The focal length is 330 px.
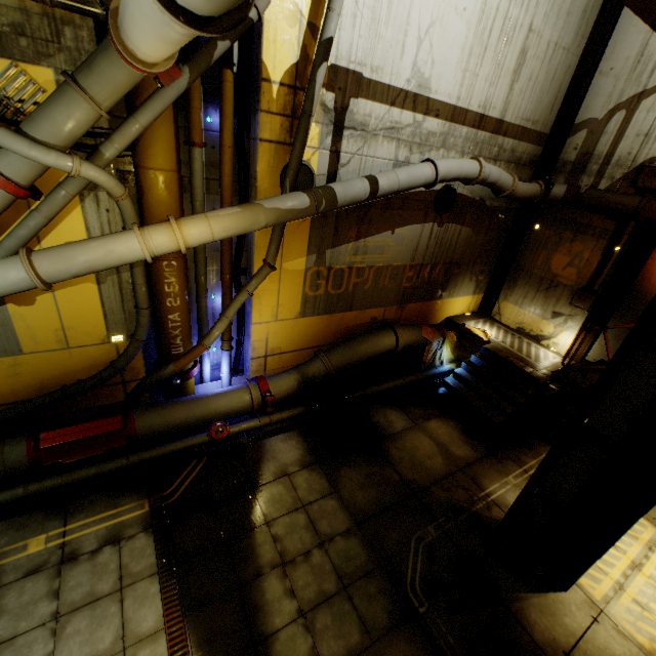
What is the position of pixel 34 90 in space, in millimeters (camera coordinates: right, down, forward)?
(-4071, -3289, 4547)

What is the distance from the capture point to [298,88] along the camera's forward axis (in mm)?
6168

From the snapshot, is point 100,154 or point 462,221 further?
point 462,221

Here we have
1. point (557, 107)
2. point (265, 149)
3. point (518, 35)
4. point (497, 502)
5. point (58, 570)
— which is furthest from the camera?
point (557, 107)

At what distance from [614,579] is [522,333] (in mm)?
7647

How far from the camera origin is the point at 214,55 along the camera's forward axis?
503cm

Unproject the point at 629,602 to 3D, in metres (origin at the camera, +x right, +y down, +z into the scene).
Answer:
(5.24, 4.76, 5.70)

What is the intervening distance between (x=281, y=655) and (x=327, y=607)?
2.79 ft

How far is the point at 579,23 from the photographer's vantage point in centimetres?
875

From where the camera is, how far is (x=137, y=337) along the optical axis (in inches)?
262

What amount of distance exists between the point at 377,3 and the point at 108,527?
10515mm

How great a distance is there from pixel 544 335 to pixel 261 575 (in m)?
11.2

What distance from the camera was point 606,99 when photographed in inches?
360

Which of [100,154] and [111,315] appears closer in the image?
[100,154]

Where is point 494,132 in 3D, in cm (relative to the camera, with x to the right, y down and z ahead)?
(463, -543, 912)

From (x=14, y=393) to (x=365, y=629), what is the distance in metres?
7.41

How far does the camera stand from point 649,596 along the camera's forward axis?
5.83 metres

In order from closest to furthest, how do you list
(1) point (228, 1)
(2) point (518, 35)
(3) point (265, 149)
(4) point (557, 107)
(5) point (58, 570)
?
(1) point (228, 1), (5) point (58, 570), (3) point (265, 149), (2) point (518, 35), (4) point (557, 107)

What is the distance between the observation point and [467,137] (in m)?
8.73

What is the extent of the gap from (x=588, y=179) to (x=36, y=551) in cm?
1527

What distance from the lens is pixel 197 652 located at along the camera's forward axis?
437 cm

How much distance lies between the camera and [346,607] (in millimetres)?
5039

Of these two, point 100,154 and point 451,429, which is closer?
point 100,154
